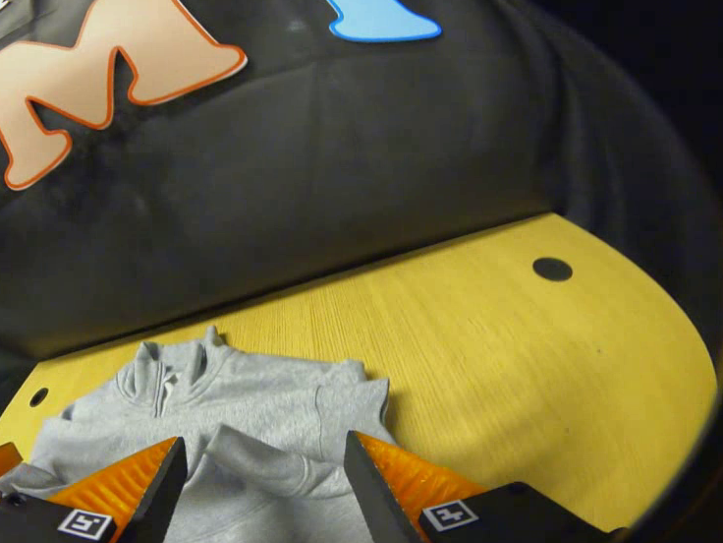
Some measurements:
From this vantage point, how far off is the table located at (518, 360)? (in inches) 10.0
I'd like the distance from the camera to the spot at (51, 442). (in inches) 6.8
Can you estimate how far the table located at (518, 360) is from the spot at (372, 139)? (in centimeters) 29.4
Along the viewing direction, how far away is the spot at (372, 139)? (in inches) 13.3
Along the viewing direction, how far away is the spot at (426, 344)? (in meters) 0.293
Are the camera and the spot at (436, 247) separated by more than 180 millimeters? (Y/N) Y
